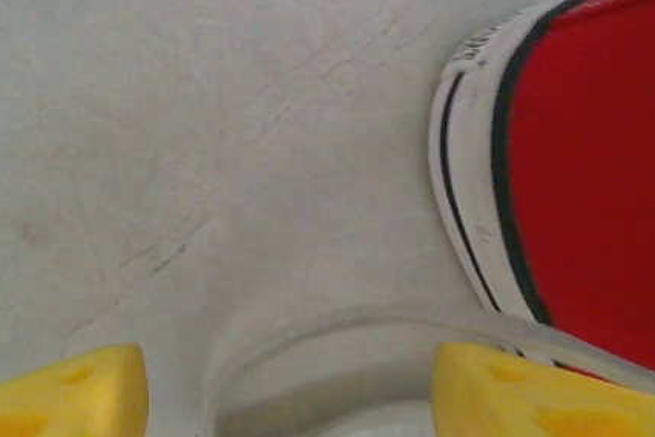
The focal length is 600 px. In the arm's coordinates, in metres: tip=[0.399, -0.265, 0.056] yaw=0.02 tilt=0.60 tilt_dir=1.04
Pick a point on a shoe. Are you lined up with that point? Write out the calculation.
Shoe: at (608, 123)
Spot straight below the gripper: (232, 325)
Error right in the image: about 0.050 m
Error up in the image: about 0.039 m
Image right, in the arm's axes = (cos(yaw), sin(yaw)) = (cos(0.02), sin(0.02)) = (1.000, 0.020)
Image up, in the arm's axes = (-sin(yaw), cos(yaw)) = (-0.020, 1.000)
Move = error right * image right + error up * image up = 0.050 * (1.000, 0.020) + 0.039 * (-0.020, 1.000) = (0.049, 0.040) m
Goal = tip + move = (0.399, -0.265) + (0.049, 0.040) = (0.448, -0.225) m
Length of the move = sqrt(0.049^2 + 0.040^2) = 0.063 m
Lined up (within 0.02 m)? 0.063 >= 0.02, so no
